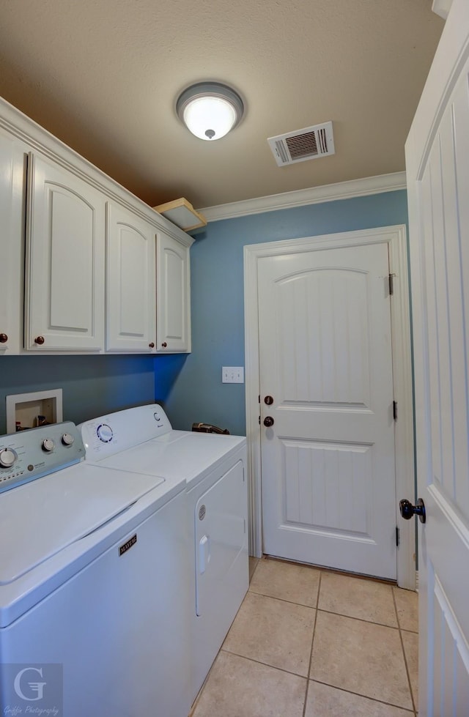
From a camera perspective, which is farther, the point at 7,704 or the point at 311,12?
the point at 311,12

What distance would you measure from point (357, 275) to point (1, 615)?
6.69 ft

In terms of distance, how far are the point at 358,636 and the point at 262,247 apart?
2.24 metres

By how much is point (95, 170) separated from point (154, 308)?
2.38 ft

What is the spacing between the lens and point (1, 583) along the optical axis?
2.09 ft

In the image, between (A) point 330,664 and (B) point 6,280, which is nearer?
(B) point 6,280

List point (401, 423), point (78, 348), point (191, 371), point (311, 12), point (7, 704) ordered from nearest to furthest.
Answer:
point (7, 704) < point (311, 12) < point (78, 348) < point (401, 423) < point (191, 371)

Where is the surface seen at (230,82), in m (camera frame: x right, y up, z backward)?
(-0.02, 1.07, -1.17)

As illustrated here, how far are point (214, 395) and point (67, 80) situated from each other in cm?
175

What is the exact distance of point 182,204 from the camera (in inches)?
68.6

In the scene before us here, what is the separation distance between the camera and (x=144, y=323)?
172 centimetres

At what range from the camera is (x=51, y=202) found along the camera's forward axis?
1.18 m

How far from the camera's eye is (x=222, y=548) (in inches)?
56.8

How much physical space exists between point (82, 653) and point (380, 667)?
4.45 feet

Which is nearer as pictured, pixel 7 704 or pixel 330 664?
pixel 7 704

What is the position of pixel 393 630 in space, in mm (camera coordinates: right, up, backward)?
(796, -1361, -1512)

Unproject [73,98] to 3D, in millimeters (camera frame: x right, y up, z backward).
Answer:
(-647, 1047, -1219)

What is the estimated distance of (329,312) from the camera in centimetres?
192

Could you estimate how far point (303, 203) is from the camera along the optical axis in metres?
1.99

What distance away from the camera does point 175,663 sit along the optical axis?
3.48 feet

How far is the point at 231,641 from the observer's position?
1.46 metres

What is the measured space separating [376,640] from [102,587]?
4.76 ft

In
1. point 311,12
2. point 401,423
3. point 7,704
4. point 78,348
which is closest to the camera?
point 7,704
